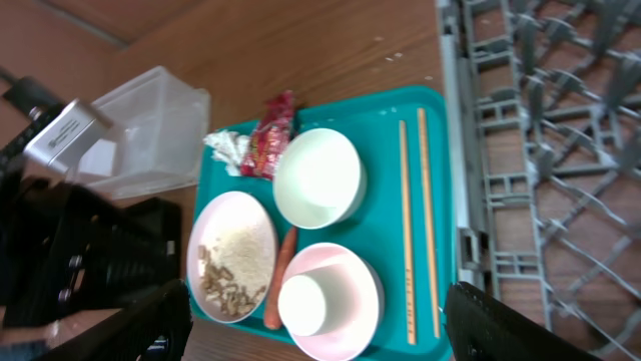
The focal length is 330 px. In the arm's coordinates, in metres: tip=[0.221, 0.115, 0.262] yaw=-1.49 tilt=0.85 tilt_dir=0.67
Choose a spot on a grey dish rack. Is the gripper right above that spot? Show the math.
Grey dish rack: pixel (564, 118)
Where the gripper would land: (467, 273)
Offset right in the image ≈ 0.095 m
Offset up in the image ≈ 0.136 m
Image right, in the arm's axes = (cos(yaw), sin(yaw)) = (cos(-1.49), sin(-1.49)) = (0.081, -0.997)
Image up, in the arm's axes = (-sin(yaw), cos(yaw)) = (0.997, 0.081)
Move = offset right × image right + offset up × image up = 0.095 × (0.081, -0.997) + 0.136 × (0.997, 0.081) = (0.143, -0.084) m
New position = tip + move = (0.221, 0.115) + (0.143, -0.084) = (0.364, 0.031) m
Distance to move = √(0.143² + (-0.084)²) = 0.166 m
Lined up (within 0.02 m)? 0.166 ≥ 0.02, so no
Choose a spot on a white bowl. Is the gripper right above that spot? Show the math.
White bowl: pixel (322, 178)
Where the gripper would land: (467, 273)
Offset right in the image ≈ -0.158 m
Offset up in the image ≈ 0.113 m
Image right, in the arm's axes = (cos(yaw), sin(yaw)) = (cos(-1.49), sin(-1.49)) = (0.081, -0.997)
Image up, in the arm's axes = (-sin(yaw), cos(yaw)) = (0.997, 0.081)
Move = offset right × image right + offset up × image up = -0.158 × (0.081, -0.997) + 0.113 × (0.997, 0.081) = (0.100, 0.167) m
New position = tip + move = (0.221, 0.115) + (0.100, 0.167) = (0.321, 0.282) m
Distance to move = √(0.100² + 0.167²) = 0.195 m
Lined up (within 0.02 m)? 0.195 ≥ 0.02, so no
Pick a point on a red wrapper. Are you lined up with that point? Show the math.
Red wrapper: pixel (272, 131)
Where the gripper would land: (467, 273)
Offset right in the image ≈ -0.238 m
Offset up in the image ≈ 0.192 m
Image right, in the arm's axes = (cos(yaw), sin(yaw)) = (cos(-1.49), sin(-1.49)) = (0.081, -0.997)
Image up, in the arm's axes = (-sin(yaw), cos(yaw)) = (0.997, 0.081)
Move = offset right × image right + offset up × image up = -0.238 × (0.081, -0.997) + 0.192 × (0.997, 0.081) = (0.172, 0.253) m
New position = tip + move = (0.221, 0.115) + (0.172, 0.253) = (0.393, 0.368) m
Distance to move = √(0.172² + 0.253²) = 0.306 m
Lined up (within 0.02 m)? 0.306 ≥ 0.02, so no
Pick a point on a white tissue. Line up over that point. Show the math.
White tissue: pixel (230, 144)
Where the gripper would land: (467, 273)
Offset right in the image ≈ -0.309 m
Offset up in the image ≈ 0.182 m
Image right, in the arm's axes = (cos(yaw), sin(yaw)) = (cos(-1.49), sin(-1.49)) = (0.081, -0.997)
Image up, in the arm's axes = (-sin(yaw), cos(yaw)) = (0.997, 0.081)
Move = offset right × image right + offset up × image up = -0.309 × (0.081, -0.997) + 0.182 × (0.997, 0.081) = (0.156, 0.323) m
New position = tip + move = (0.221, 0.115) + (0.156, 0.323) = (0.377, 0.438) m
Distance to move = √(0.156² + 0.323²) = 0.359 m
Lined up before moving (within 0.02 m)? 0.359 ≥ 0.02, so no
